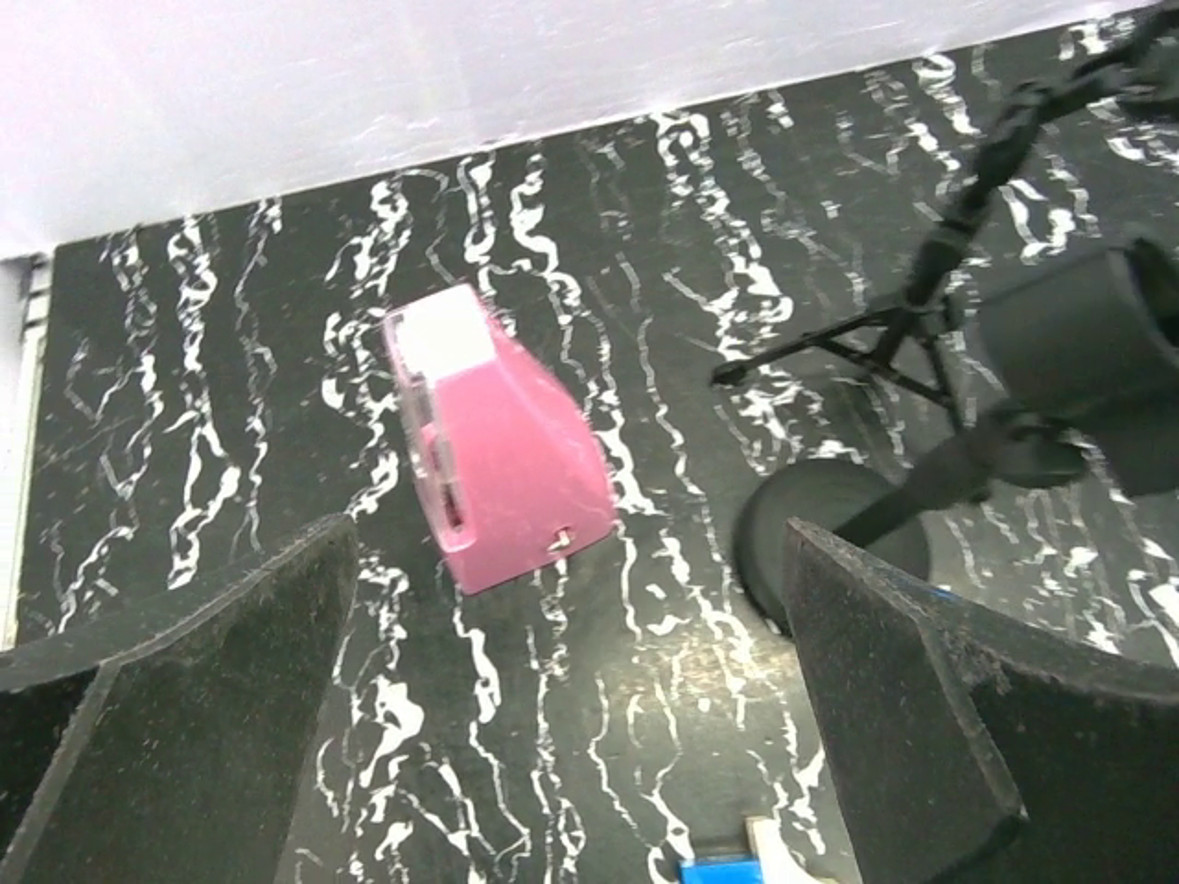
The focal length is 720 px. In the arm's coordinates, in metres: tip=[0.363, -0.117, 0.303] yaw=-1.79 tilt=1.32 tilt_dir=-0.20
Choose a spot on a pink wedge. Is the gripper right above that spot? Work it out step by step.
Pink wedge: pixel (500, 452)
Where the gripper would land: (602, 700)
Offset right in the image: about -0.040 m
Offset up in the image: about 0.088 m
Image right, in the arm's axes = (cos(yaw), sin(yaw)) = (cos(-1.79), sin(-1.79)) = (-0.217, -0.976)
Image up, in the arm's axes = (-sin(yaw), cos(yaw)) = (0.976, -0.217)
Move = offset right * image right + offset up * image up = -0.040 * (-0.217, -0.976) + 0.088 * (0.976, -0.217) = (0.095, 0.020) m
New position = tip + move = (0.363, -0.117) + (0.095, 0.020) = (0.458, -0.097) m
Distance to move = sqrt(0.095^2 + 0.020^2) = 0.097 m
Lined up (within 0.02 m)? 0.097 >= 0.02, so no
